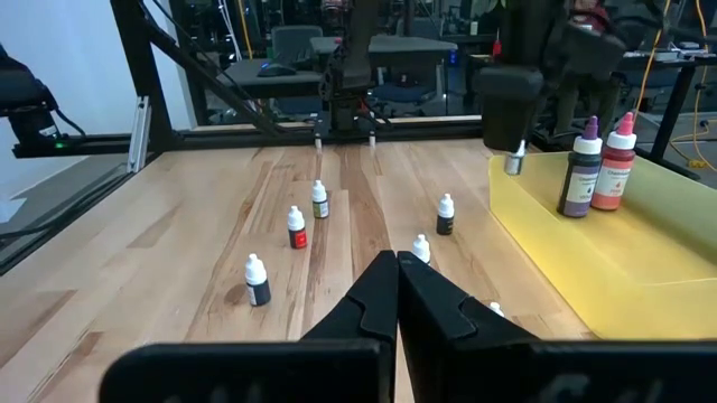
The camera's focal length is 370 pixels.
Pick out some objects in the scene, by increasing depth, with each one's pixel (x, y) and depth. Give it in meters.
yellow plastic sheet: [645, 269]; 0.356 m
red paint bottle: [297, 233]; 0.401 m
purple paint bottle: [585, 160]; 0.420 m
red paint bottle: [618, 155]; 0.430 m

